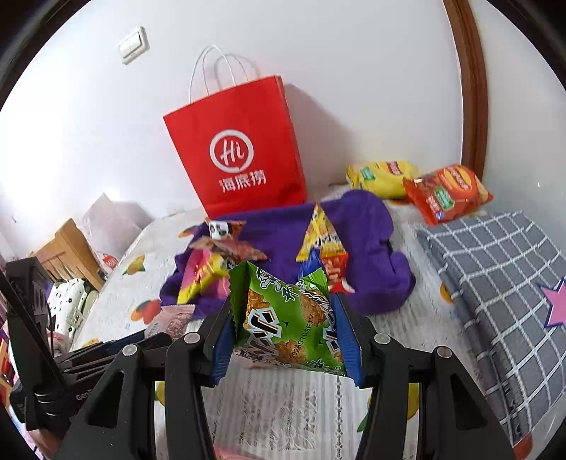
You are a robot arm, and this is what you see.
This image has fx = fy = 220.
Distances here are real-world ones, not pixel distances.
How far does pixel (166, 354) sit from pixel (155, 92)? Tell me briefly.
Just about 57.4 cm.
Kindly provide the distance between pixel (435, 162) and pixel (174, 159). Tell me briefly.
69.2 cm
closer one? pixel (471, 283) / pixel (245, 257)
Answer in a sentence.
Pixel (471, 283) is nearer.
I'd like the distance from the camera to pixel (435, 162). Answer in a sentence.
That's 45.5 cm.
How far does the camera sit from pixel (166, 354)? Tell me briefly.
Maybe 6.4 cm.
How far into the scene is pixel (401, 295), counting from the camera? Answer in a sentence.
I'd estimate 20.8 cm.
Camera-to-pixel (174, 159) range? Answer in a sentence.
Pixel (174, 159) sits about 49.1 cm away.
